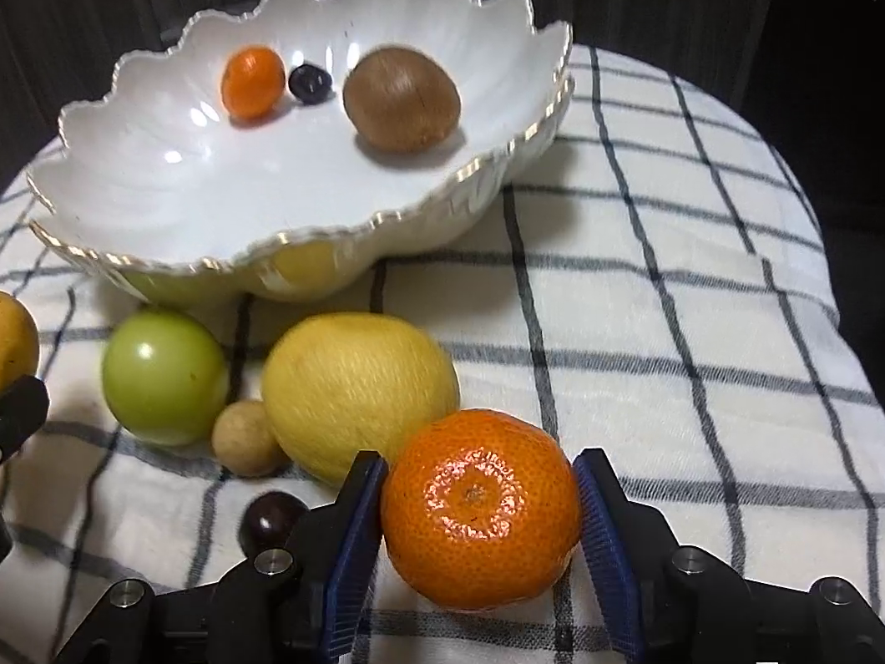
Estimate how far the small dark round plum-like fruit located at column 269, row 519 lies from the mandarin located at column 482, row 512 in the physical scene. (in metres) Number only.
0.077
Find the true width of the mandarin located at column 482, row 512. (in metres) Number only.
0.040
